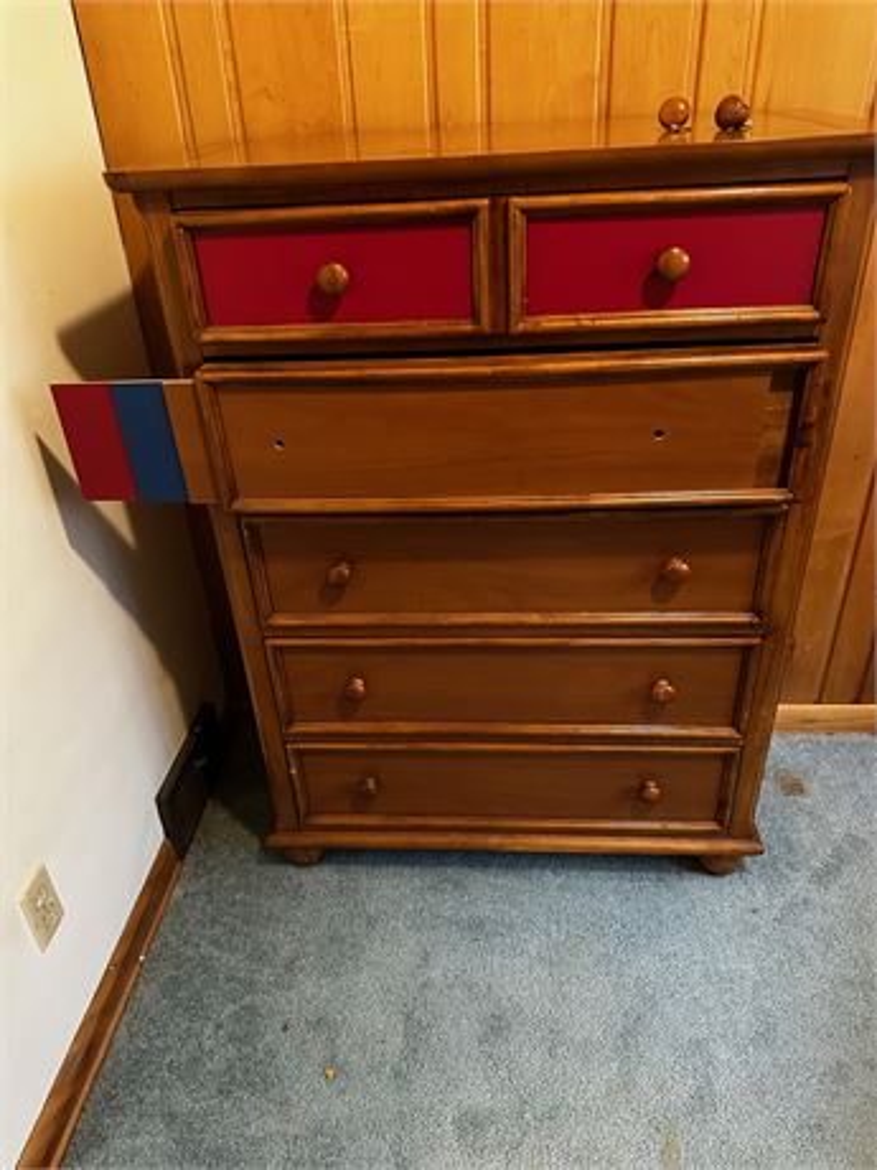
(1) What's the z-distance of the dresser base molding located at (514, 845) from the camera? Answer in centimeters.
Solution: It's 196.4 cm away.
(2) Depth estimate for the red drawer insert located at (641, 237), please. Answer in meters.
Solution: About 1.428 m from the camera.
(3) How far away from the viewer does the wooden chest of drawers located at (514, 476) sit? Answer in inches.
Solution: Its depth is about 62.5 in.
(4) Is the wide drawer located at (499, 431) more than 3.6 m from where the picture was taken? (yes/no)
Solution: no
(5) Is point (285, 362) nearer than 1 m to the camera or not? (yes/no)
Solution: no
